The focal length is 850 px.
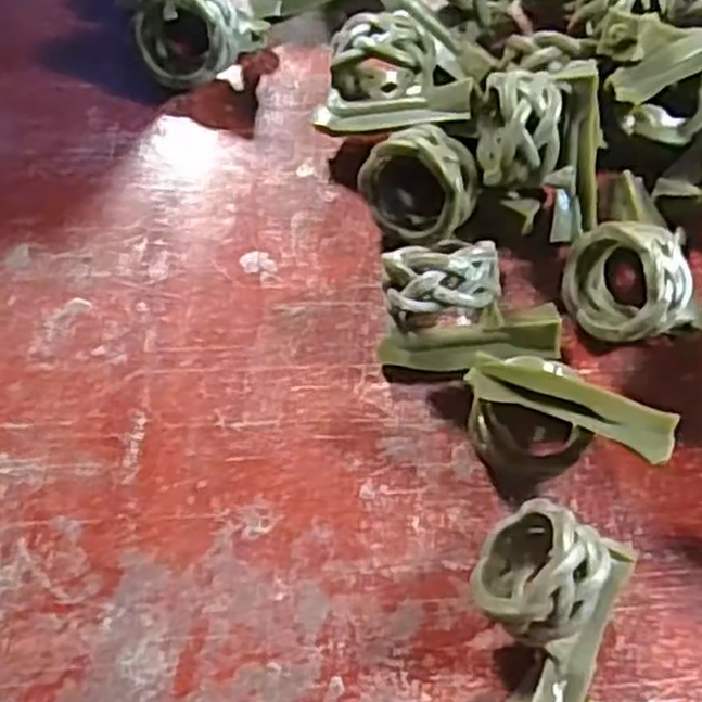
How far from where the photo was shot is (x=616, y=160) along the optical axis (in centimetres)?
19.9

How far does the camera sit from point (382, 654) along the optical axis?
16.7cm

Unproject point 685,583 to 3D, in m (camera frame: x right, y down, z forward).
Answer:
(0.067, 0.046, 0.172)

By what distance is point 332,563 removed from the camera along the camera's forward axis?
173mm

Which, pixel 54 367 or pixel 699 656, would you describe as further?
pixel 54 367

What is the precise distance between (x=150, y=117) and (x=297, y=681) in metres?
0.136

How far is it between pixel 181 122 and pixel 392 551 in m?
0.116

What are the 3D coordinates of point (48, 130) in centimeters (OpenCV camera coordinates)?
(-7.5, -5.5, 21.0)

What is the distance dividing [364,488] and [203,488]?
0.110 feet

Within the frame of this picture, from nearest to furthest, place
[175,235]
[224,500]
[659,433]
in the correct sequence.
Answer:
[659,433], [224,500], [175,235]

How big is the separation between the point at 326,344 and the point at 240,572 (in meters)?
0.052

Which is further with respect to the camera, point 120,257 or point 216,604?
point 120,257

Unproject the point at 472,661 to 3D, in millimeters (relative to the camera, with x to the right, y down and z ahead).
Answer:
(23, 60, 166)

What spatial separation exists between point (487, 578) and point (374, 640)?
2.5 centimetres

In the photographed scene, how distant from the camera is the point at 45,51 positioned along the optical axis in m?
0.219

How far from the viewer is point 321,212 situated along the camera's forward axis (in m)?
0.201

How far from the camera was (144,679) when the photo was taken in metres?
0.165

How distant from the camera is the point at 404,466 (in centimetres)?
18.0

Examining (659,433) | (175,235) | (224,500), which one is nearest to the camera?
(659,433)

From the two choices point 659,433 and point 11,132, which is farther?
point 11,132

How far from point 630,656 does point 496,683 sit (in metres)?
0.027

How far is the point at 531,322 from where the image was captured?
0.178 metres

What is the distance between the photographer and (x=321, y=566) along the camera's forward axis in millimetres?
173
